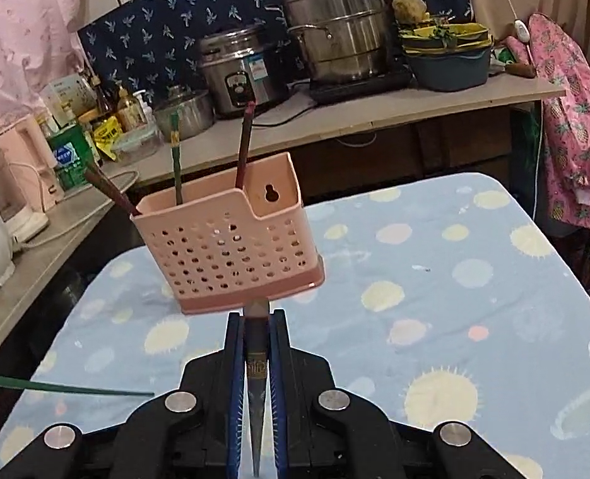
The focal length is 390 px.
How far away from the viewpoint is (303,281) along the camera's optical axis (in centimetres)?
45.1

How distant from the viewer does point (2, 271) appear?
1.820ft

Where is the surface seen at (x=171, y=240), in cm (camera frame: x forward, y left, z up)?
(41.6, 13.6, -0.2)

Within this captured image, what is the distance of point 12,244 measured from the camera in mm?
637

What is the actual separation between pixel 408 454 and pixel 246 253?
36.7 centimetres

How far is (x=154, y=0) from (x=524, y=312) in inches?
56.27

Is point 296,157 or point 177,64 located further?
point 177,64

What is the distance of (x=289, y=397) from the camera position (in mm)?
78

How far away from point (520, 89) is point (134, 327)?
926 millimetres

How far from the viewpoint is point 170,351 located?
418 mm

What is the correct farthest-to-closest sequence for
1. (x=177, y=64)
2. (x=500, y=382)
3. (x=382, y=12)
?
(x=177, y=64) > (x=382, y=12) > (x=500, y=382)

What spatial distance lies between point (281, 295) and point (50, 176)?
77.8 centimetres

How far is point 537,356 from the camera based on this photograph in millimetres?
280

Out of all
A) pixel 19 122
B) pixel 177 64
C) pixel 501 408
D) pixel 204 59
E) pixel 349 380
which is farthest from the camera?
pixel 177 64

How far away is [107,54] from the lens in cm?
127.4

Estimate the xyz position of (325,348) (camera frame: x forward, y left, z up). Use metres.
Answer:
(0.367, -0.030, -0.105)

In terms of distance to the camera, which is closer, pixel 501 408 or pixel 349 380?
pixel 501 408

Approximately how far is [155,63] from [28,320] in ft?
3.381

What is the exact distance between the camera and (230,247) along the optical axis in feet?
1.378

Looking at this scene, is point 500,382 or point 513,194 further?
point 513,194

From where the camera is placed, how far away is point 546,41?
2.803 feet

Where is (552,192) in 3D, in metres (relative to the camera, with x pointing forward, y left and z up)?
(0.882, -0.696, 0.120)

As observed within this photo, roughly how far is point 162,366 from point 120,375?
0.188 feet
